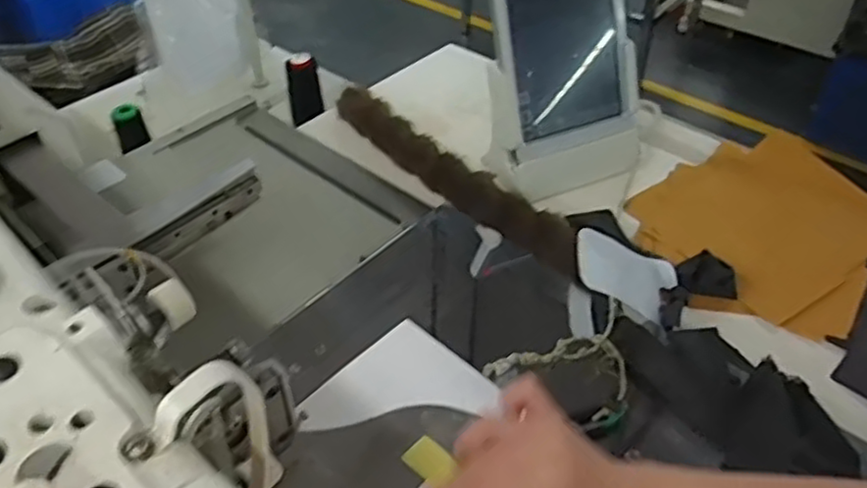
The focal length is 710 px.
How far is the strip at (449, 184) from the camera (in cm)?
76.5
